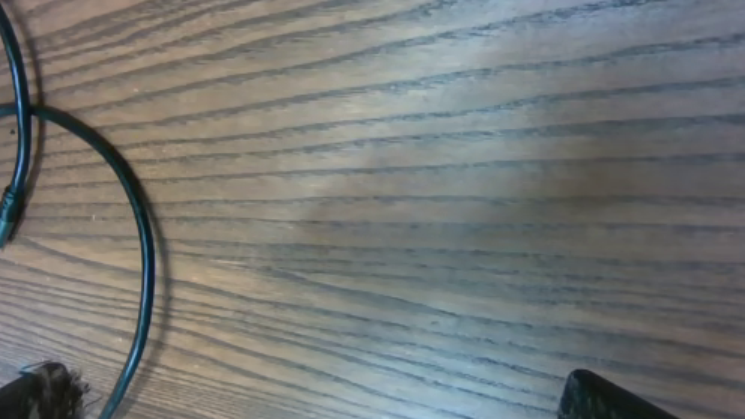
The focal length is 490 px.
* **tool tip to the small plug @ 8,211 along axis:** 12.4 centimeters.
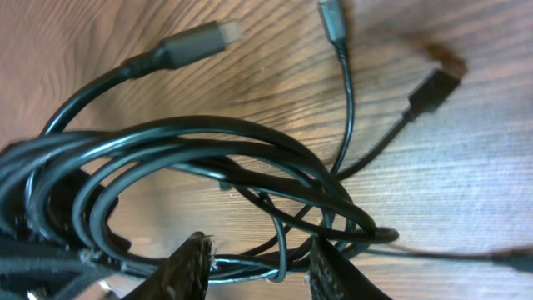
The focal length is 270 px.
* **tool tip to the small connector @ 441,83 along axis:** 8.4 centimeters.
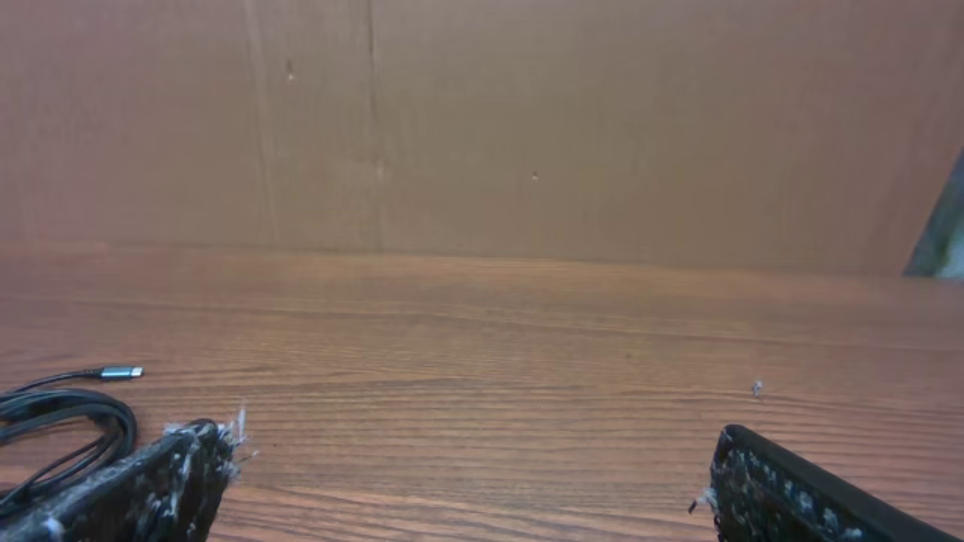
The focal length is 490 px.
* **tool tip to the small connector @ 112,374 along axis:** 25.7 centimeters.
